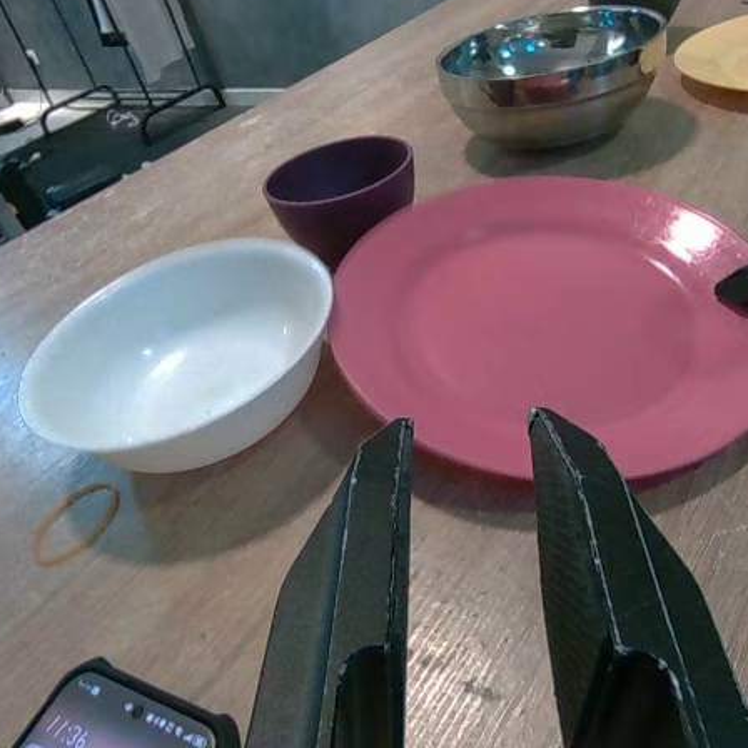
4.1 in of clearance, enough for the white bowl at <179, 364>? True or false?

False

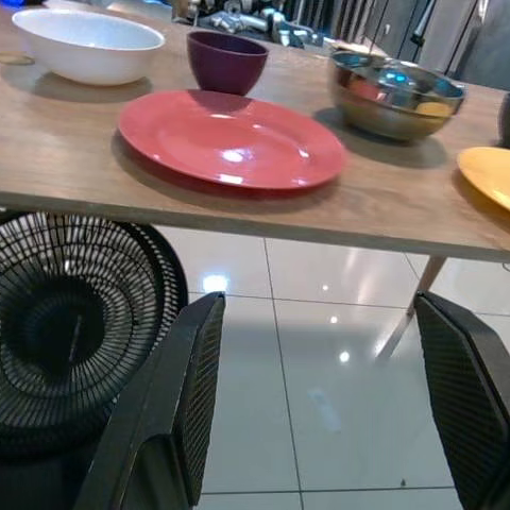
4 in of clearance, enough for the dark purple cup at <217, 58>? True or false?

True

